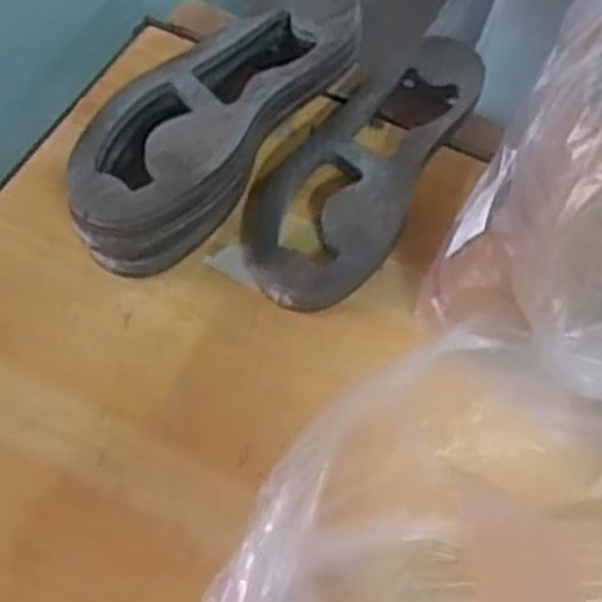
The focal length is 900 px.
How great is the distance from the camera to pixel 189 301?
2.208 feet

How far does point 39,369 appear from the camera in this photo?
0.630 meters

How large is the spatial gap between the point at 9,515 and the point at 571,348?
368 mm

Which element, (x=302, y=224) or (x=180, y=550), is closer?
(x=180, y=550)

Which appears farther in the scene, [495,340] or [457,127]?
[457,127]

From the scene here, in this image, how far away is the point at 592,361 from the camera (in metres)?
0.511

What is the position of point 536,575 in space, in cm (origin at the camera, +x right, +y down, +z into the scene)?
(14.7, 17.2, 55.8)

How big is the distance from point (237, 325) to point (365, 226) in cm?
12.4

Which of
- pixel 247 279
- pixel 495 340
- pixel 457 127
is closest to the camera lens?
pixel 495 340

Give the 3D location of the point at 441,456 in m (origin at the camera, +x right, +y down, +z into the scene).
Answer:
(0.091, 0.101, 0.583)

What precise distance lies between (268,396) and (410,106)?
0.311 m

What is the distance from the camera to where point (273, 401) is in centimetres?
62.3

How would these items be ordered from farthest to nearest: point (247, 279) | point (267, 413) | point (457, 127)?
point (457, 127), point (247, 279), point (267, 413)

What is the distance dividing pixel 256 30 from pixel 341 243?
0.632ft

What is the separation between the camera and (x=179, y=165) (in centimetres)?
63.9

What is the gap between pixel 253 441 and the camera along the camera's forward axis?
1.998ft

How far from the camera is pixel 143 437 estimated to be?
0.611m

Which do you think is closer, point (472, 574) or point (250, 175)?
point (472, 574)

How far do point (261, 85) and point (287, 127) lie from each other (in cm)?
6.8

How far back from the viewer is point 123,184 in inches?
24.95

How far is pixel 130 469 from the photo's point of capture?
1.968 feet

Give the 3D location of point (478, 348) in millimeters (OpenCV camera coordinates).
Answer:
(104, 28, 526)

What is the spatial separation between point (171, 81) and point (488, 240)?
27.7 centimetres
